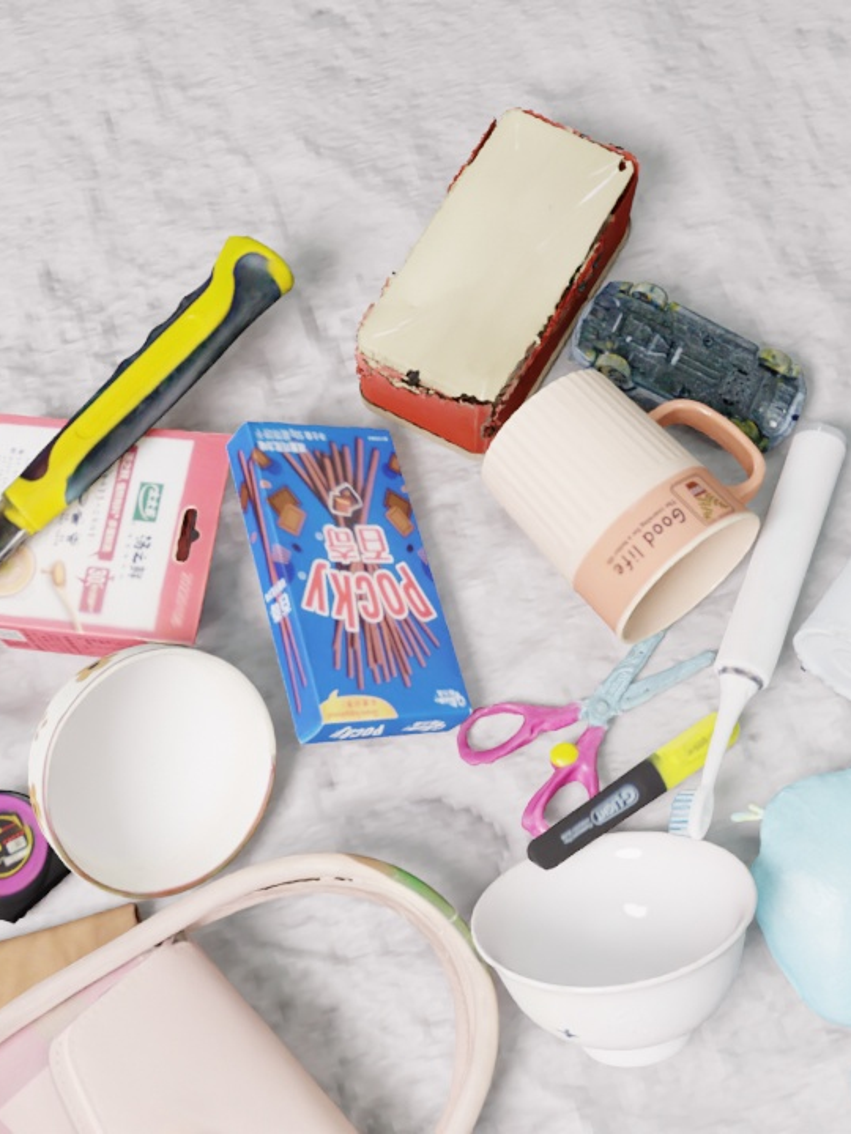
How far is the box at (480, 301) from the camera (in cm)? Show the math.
Edge pixels: (581, 134), (404, 420)
Actual span ~ 17.1 cm
Apparent span = sqrt((581 - 404)**2 + (420 - 134)**2) = 336 px
Focal length ~ 1450 px
Depth = focal length * actual span / apparent span = 1450 * 17.1 / 336 = 73.8 cm
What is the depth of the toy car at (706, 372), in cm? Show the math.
Edge pixels: (585, 313), (796, 424)
Actual span ~ 12.0 cm
Apparent span = sqrt((796 - 585)**2 + (424 - 313)**2) = 238 px
Depth = focal length * actual span / apparent span = 1450 * 12.0 / 238 = 73.1 cm
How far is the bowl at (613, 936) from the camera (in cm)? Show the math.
Edge pixels: (469, 922), (752, 920)
Actual span ~ 11.9 cm
Apparent span = sqrt((752 - 469)**2 + (922 - 920)**2) = 283 px
Depth = focal length * actual span / apparent span = 1450 * 11.9 / 283 = 61.0 cm
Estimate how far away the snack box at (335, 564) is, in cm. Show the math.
Edge pixels: (308, 424), (387, 736)
Actual span ~ 15.3 cm
Apparent span = sqrt((387 - 308)**2 + (736 - 424)**2) = 322 px
Depth = focal length * actual span / apparent span = 1450 * 15.3 / 322 = 68.9 cm
